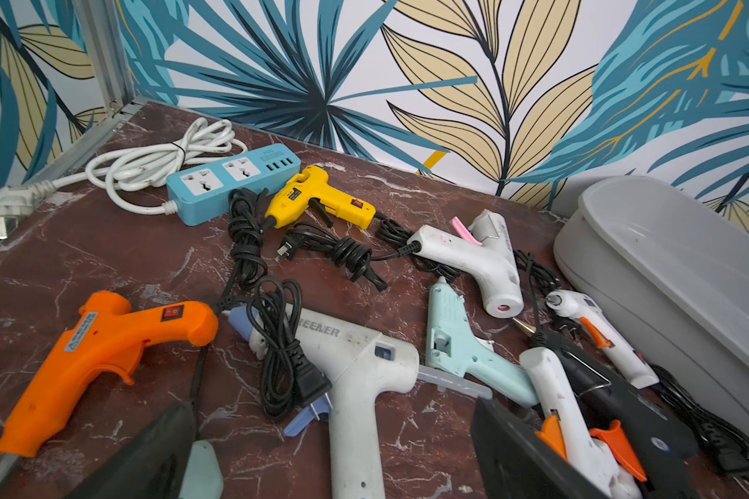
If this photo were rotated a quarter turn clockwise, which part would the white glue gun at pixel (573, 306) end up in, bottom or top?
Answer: bottom
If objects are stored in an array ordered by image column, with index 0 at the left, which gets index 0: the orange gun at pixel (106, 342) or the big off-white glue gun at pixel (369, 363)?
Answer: the orange gun
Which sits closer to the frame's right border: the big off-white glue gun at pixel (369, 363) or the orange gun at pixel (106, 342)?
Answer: the big off-white glue gun
